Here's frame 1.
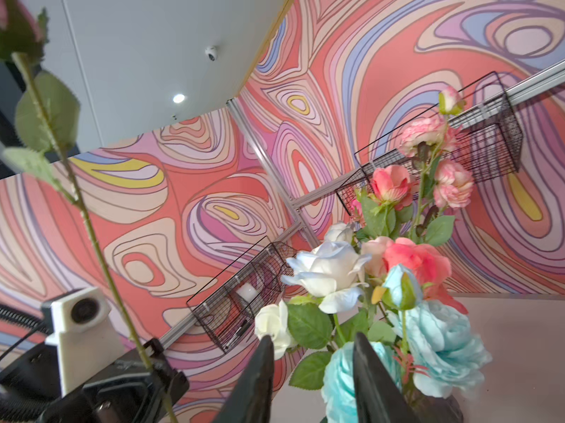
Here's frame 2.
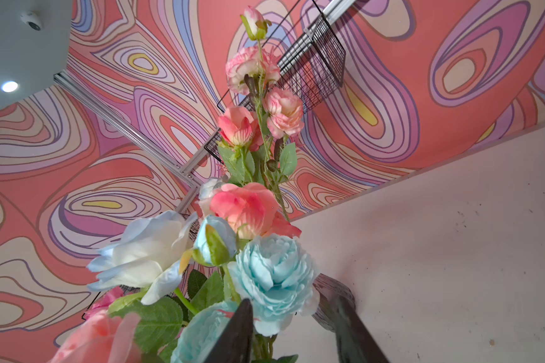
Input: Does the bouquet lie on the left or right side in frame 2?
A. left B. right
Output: A. left
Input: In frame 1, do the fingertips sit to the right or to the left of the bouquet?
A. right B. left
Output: B. left
